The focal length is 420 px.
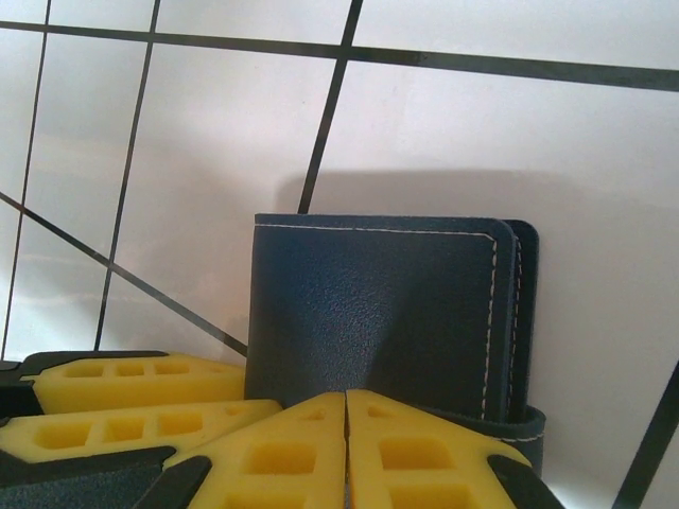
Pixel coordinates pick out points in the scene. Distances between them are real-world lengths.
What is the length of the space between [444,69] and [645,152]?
0.161 ft

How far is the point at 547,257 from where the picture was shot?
93mm

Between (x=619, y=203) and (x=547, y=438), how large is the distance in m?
0.053

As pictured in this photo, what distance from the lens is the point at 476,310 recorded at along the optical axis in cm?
8.2

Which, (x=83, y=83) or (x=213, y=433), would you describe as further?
(x=83, y=83)

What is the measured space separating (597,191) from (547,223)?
0.011 m

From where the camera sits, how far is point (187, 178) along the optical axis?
0.160m

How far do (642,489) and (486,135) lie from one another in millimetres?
82

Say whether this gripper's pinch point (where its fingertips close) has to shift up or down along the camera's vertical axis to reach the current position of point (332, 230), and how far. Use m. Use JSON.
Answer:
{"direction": "up", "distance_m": 0.042}

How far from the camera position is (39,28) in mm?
227

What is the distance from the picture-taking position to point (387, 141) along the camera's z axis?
114 millimetres

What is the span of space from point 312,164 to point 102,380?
86 millimetres

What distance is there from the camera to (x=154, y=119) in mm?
171

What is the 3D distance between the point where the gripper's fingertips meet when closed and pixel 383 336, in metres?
0.019

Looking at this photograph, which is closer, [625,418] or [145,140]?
[625,418]

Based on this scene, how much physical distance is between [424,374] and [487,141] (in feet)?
0.185

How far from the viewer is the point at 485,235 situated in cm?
8.2

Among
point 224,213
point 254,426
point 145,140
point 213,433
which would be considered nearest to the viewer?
point 254,426

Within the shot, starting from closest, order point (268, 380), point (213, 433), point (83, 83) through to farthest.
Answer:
1. point (213, 433)
2. point (268, 380)
3. point (83, 83)

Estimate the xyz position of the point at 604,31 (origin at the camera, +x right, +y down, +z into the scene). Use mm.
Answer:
(55, -47, 86)

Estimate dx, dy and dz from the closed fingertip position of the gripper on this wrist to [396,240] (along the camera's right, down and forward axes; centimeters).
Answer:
(1.1, -3.9, 0.1)

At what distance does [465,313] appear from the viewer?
3.30 inches

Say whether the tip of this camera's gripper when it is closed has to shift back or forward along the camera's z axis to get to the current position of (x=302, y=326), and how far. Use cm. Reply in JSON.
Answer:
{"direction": "forward", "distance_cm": 1.8}

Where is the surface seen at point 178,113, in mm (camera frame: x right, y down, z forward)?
(-63, -57, 162)

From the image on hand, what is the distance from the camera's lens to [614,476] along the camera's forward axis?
0.086 metres

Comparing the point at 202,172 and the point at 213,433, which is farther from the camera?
the point at 202,172

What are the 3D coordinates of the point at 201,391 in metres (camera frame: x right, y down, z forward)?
(-0.041, 0.040, 0.125)
